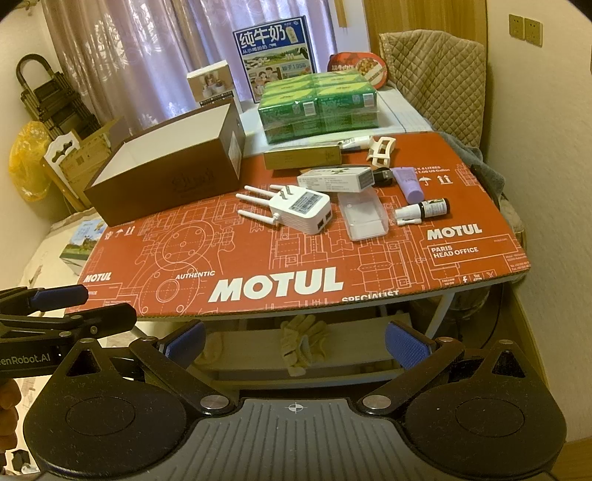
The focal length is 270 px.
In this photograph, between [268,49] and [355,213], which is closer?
[355,213]

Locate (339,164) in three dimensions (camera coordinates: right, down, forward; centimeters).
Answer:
(7.9, -16.4, 47.6)

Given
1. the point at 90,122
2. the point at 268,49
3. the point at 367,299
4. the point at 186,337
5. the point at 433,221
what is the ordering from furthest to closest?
the point at 90,122
the point at 268,49
the point at 433,221
the point at 367,299
the point at 186,337

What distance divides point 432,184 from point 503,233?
14.9 centimetres

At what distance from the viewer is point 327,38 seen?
1303 millimetres

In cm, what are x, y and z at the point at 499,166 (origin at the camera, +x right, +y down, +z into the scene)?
(82.9, -36.2, 86.5)

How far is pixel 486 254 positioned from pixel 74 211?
1.94 meters

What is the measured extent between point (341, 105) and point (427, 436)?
0.62m

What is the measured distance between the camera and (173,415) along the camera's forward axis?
0.160 ft

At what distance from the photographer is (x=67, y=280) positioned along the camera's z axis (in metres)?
0.91

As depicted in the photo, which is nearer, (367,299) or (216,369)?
(367,299)

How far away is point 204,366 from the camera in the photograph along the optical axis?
745 millimetres

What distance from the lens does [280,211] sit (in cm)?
40.7

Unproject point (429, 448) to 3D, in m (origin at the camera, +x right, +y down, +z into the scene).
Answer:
(0.026, 0.037, 0.039)

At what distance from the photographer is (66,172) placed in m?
1.12

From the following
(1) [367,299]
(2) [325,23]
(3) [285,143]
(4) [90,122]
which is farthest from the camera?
(4) [90,122]

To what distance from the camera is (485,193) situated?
38.2 cm

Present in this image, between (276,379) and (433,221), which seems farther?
(276,379)

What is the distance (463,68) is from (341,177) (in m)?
0.84

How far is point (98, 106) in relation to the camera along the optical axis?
58.63 inches

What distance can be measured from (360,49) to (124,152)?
3.065 feet

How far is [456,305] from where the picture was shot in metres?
0.62

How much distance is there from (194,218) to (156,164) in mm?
129
